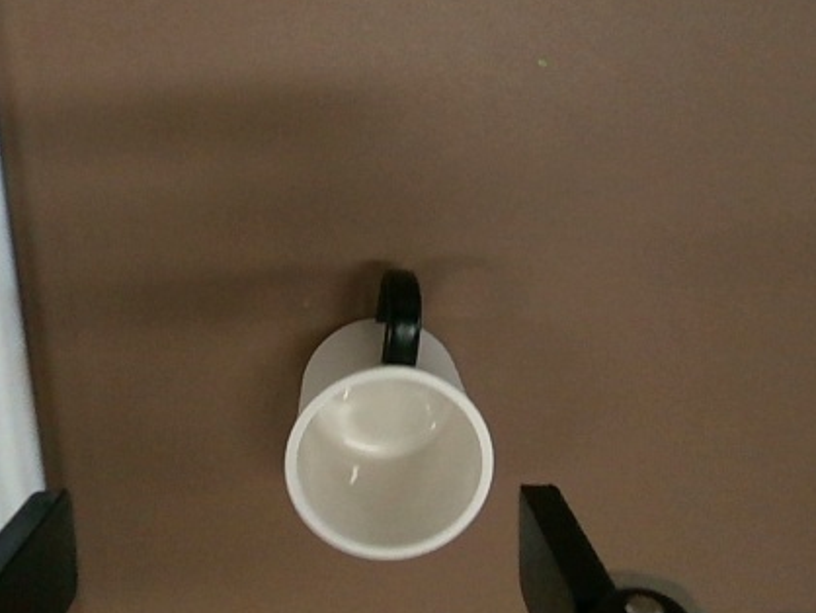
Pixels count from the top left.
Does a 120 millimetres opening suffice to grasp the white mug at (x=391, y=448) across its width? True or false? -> true
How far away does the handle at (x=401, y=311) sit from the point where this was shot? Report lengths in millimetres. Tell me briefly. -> From the viewpoint of this photo, the handle at (x=401, y=311) is 363 millimetres away.
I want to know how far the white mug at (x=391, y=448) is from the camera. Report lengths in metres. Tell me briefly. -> The white mug at (x=391, y=448) has a depth from the camera of 0.426 metres.
